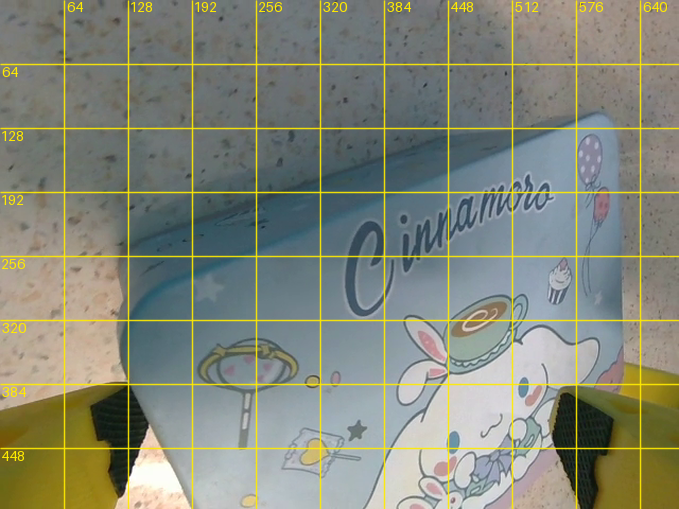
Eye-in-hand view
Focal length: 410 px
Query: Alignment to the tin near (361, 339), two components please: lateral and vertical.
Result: Right: 4 mm and up: 8 mm
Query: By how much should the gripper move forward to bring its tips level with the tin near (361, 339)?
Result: 14 mm
